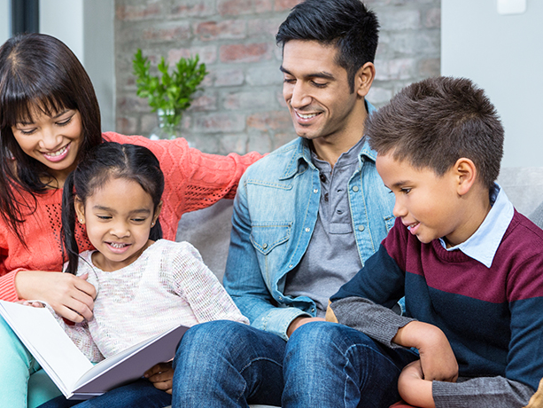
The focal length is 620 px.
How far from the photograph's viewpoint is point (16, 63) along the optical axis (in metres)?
1.30

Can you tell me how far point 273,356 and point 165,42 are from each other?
2045 mm

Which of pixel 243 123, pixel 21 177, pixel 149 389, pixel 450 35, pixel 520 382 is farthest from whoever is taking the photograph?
pixel 243 123

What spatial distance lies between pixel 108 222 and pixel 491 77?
1.60 metres

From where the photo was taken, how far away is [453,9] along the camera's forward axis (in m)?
2.28

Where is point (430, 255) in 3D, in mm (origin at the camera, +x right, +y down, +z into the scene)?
(265, 85, 1056)

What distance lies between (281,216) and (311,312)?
0.22 m

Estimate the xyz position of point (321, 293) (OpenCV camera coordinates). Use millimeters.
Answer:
(109, 194, 1362)

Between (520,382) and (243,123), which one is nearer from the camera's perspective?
(520,382)

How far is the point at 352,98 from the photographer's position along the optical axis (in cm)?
142

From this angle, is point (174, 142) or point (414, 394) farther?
point (174, 142)

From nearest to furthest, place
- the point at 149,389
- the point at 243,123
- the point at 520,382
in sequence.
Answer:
the point at 520,382
the point at 149,389
the point at 243,123

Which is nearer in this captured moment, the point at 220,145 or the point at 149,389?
the point at 149,389

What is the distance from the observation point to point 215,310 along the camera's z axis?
1.19 meters

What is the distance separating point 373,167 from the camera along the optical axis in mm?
1414

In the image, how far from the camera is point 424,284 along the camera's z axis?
1066mm

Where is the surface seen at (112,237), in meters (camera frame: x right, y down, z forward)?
(-0.31, 0.07, 1.21)

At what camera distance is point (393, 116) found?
1.03 m

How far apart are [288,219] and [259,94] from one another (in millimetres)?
1402

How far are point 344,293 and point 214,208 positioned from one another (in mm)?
633

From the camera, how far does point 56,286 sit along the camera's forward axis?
1187mm

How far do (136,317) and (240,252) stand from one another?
32 cm

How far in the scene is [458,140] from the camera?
3.25 feet
